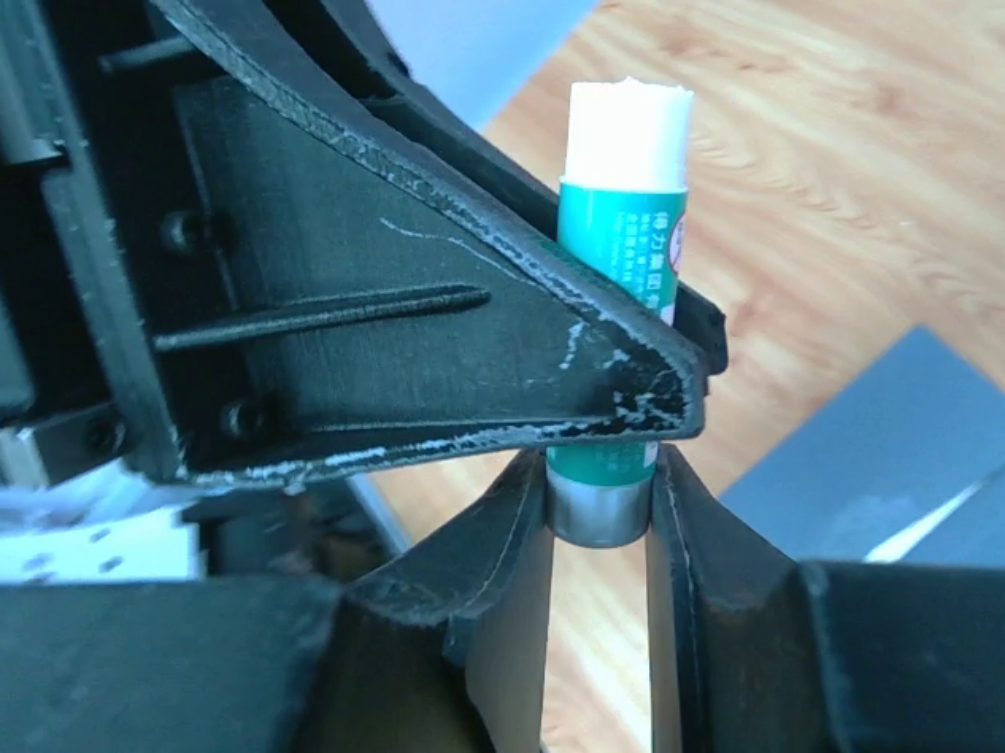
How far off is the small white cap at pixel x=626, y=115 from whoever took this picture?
about 95 millimeters
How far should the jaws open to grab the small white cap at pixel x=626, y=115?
about 17 millimeters
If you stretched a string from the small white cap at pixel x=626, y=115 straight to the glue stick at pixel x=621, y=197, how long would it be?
about 11 millimeters
